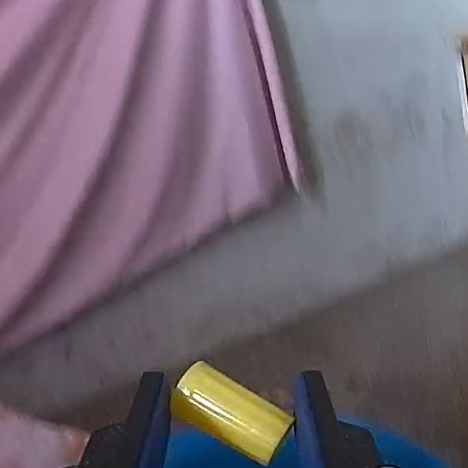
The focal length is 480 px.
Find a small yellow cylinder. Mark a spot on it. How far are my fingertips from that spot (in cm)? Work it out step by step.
Where the fingertips would meet: at (232, 401), depth ~ 12.9 cm
Small yellow cylinder: at (216, 405), depth ~ 11.0 cm
Ahead = object depth - fingertip depth = 11.0 - 12.9 = -1.9 cm
Right of the fingertips ~ -0.4 cm
Down from the fingertips ~ -0.5 cm
Straight-line distance = sqrt(ahead**2 + right**2 + down**2) = sqrt((-1.9)**2 + (-0.4)**2 + (-0.5)**2) = 2.0 cm
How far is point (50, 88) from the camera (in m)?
0.965
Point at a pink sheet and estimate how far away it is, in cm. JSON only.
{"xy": [31, 109], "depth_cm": 95.8}
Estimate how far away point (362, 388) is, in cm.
105.1
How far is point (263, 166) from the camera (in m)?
1.166
